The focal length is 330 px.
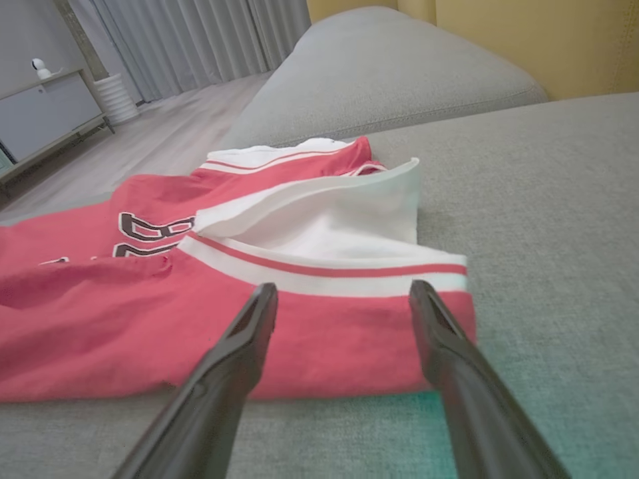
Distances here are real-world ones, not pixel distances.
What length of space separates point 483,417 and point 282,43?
371.4 cm

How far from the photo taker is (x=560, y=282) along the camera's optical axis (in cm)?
13.6

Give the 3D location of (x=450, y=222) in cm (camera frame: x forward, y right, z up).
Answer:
(18.4, 7.4, 1.0)

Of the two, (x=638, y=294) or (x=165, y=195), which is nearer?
(x=638, y=294)

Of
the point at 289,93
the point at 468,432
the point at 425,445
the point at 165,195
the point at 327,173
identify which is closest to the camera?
the point at 468,432

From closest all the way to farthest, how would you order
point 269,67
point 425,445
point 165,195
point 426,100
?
point 425,445 → point 165,195 → point 426,100 → point 269,67

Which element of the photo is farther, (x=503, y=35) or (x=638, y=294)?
(x=503, y=35)

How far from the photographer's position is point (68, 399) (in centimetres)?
15.3

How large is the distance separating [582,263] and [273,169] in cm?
22.3

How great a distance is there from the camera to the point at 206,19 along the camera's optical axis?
3.191 m

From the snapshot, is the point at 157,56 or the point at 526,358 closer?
the point at 526,358

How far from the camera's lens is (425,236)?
17.9 centimetres

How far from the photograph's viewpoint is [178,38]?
3305 millimetres

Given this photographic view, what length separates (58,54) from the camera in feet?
8.918

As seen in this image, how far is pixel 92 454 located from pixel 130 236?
5.76 inches

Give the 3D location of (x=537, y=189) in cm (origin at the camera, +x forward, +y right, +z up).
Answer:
(19.1, 13.0, 3.0)

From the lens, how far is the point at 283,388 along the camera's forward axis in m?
0.123

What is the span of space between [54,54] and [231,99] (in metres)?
1.410

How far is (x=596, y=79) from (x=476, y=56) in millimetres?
215

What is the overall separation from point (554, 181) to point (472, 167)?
52 millimetres

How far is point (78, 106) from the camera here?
2.454m

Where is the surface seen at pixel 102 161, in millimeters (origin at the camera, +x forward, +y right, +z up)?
(2120, -1331, 474)

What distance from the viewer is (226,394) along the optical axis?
72 mm
